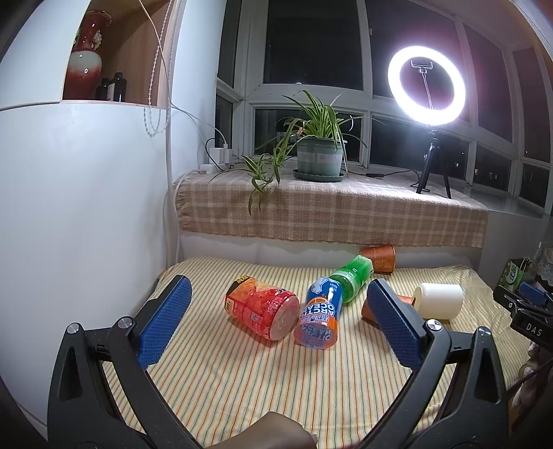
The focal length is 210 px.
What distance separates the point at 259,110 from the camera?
1.150m

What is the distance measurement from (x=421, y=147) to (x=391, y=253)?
1075 millimetres

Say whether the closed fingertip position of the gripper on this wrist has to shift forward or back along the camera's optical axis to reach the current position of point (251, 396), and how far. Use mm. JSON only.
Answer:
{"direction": "forward", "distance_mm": 72}

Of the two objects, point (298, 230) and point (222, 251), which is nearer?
point (298, 230)

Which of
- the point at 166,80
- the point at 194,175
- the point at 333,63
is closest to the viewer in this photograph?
the point at 166,80

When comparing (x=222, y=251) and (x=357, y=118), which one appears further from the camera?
(x=357, y=118)

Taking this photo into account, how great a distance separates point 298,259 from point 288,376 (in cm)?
32.6

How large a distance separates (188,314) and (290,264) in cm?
29.3

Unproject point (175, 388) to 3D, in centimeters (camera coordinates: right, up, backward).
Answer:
(-13.9, -23.1, -19.4)

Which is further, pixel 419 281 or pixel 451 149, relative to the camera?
pixel 451 149

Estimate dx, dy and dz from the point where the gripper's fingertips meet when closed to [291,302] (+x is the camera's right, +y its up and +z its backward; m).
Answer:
(0.021, -0.091, -0.171)

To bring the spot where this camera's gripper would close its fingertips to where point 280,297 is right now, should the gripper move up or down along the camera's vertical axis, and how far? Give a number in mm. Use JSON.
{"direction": "down", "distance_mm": 79}

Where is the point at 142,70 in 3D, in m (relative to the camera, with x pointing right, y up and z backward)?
(-0.361, 0.394, -0.376)

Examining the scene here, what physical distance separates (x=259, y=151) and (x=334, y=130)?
78.7 centimetres

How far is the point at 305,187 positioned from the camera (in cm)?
48.2

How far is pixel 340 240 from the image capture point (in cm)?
50.6

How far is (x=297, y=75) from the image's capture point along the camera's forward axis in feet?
3.407

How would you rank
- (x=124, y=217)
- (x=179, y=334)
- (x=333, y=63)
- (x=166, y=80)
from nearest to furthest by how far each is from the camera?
(x=179, y=334) → (x=124, y=217) → (x=166, y=80) → (x=333, y=63)

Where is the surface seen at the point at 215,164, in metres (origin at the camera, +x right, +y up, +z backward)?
(-0.198, 0.173, -0.649)

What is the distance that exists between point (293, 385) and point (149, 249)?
426 mm

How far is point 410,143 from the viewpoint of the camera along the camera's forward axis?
3.612 ft

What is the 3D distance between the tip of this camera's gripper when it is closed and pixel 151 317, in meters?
0.080

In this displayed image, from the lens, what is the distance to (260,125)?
118.0 cm

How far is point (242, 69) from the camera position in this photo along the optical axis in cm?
99.4

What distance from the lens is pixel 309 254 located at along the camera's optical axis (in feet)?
1.746

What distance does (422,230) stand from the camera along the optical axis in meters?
0.470

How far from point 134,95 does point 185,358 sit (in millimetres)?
615
